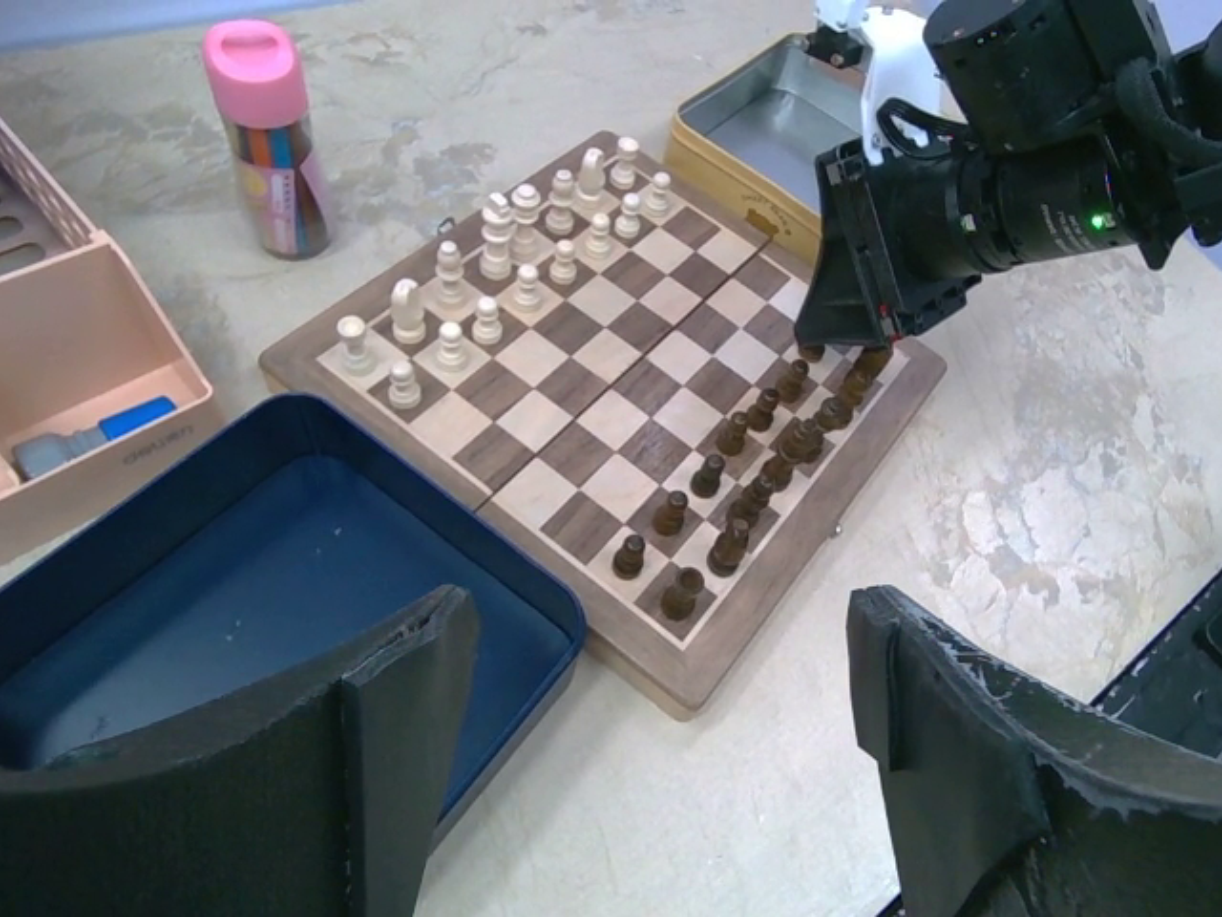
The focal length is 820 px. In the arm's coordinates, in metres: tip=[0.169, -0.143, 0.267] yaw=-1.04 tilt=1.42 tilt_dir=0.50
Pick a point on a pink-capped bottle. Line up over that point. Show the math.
Pink-capped bottle: pixel (249, 52)
Spot straight below the gripper: (567, 842)
Error right in the image ≈ -0.191 m
Error up in the image ≈ 0.314 m
Image right, in the arm's axes = (cos(yaw), sin(yaw)) = (cos(-1.04), sin(-1.04)) = (0.506, -0.862)
Image up, in the arm's axes = (-sin(yaw), cos(yaw)) = (0.862, 0.506)
Move = error right × image right + error up × image up = -0.191 × (0.506, -0.862) + 0.314 × (0.862, 0.506) = (0.174, 0.324) m
Target = tip + move = (0.169, -0.143) + (0.174, 0.324) = (0.343, 0.181) m
Length of the move = √(0.174² + 0.324²) = 0.368 m
Lined up already (within 0.02 m)? 0.368 ≥ 0.02, so no
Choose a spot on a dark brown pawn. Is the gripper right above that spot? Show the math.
Dark brown pawn: pixel (728, 553)
Spot straight below the gripper: (567, 842)
Error right in the image ≈ 0.062 m
Error up in the image ≈ 0.125 m
Image right, in the arm's axes = (cos(yaw), sin(yaw)) = (cos(-1.04), sin(-1.04)) = (0.506, -0.862)
Image up, in the arm's axes = (-sin(yaw), cos(yaw)) = (0.862, 0.506)
Move = error right × image right + error up × image up = 0.062 × (0.506, -0.862) + 0.125 × (0.862, 0.506) = (0.139, 0.010) m
Target = tip + move = (0.169, -0.143) + (0.139, 0.010) = (0.308, -0.133) m
Length of the move = √(0.139² + 0.010²) = 0.139 m
Lined up (within 0.02 m)? 0.139 ≥ 0.02, so no
